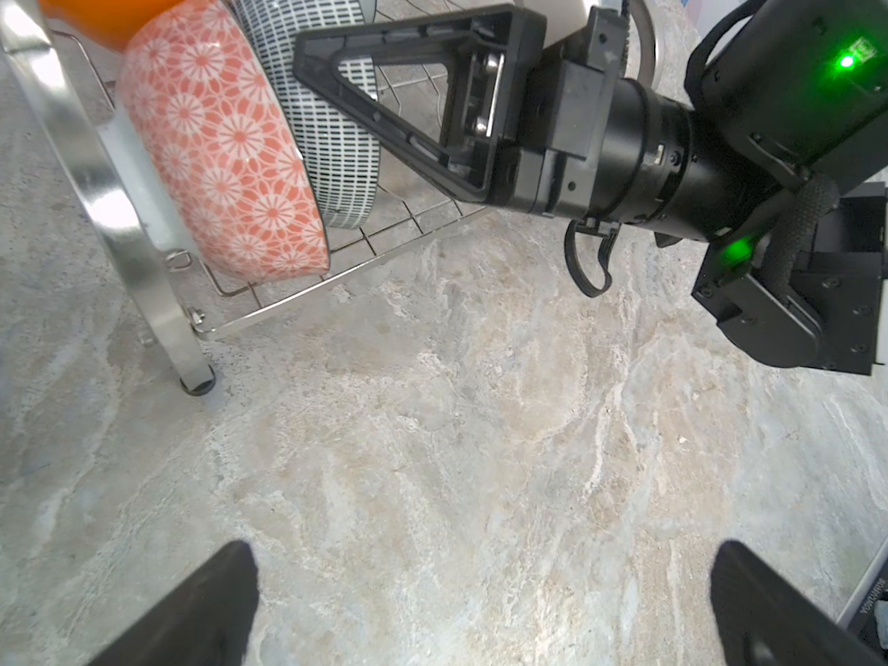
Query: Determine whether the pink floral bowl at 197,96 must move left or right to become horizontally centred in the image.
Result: right
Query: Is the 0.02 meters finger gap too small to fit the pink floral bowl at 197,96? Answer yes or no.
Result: yes
